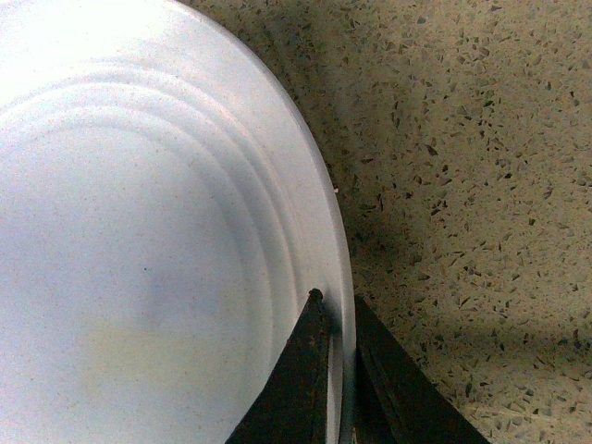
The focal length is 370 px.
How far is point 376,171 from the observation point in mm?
113

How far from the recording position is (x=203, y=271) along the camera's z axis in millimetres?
116

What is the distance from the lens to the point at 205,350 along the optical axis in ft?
0.370

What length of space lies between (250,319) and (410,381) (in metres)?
0.055

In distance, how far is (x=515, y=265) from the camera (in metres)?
0.104

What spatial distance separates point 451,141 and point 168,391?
0.116 metres

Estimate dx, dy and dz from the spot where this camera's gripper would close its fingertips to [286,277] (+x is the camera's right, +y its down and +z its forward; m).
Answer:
(-0.011, -0.007, 0.010)

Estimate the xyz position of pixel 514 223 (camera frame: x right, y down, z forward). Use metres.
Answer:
(0.063, -0.001, 0.105)

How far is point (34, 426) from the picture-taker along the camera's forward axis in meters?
0.121

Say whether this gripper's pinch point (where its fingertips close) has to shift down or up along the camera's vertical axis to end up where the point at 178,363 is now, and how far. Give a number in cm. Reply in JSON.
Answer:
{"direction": "down", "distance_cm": 2.0}

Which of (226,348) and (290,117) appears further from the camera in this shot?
(226,348)

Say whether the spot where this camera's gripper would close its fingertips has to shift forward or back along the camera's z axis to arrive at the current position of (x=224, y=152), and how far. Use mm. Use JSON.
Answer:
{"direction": "forward", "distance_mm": 18}

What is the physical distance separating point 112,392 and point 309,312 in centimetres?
7.7

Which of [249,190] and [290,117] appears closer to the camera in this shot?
[290,117]

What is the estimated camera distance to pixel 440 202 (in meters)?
0.109

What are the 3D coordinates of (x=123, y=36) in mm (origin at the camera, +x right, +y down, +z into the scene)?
(-56, -62, 119)

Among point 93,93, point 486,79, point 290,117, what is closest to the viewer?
point 290,117

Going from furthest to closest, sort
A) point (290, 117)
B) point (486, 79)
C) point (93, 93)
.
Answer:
point (93, 93), point (486, 79), point (290, 117)

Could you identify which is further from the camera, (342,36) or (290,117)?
(342,36)

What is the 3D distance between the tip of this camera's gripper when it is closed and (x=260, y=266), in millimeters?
25

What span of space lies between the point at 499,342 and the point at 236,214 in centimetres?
8.5

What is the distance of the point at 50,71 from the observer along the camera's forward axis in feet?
0.436

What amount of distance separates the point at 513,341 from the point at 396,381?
0.053 metres

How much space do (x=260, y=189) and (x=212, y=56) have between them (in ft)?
0.131

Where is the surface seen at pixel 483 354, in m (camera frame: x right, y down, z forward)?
(0.053, 0.036, 0.103)

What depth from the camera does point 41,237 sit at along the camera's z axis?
0.427 feet

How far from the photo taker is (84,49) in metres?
0.127
